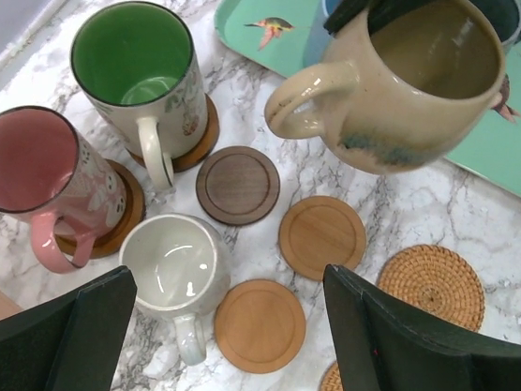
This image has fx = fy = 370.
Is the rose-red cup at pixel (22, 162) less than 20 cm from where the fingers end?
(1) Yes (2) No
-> 2
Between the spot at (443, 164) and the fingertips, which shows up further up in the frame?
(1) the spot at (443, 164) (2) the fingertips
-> 1
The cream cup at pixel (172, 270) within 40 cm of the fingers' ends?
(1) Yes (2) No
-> 1
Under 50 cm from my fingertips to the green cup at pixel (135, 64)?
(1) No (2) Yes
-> 2
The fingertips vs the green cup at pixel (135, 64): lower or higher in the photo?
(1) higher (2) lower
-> 2
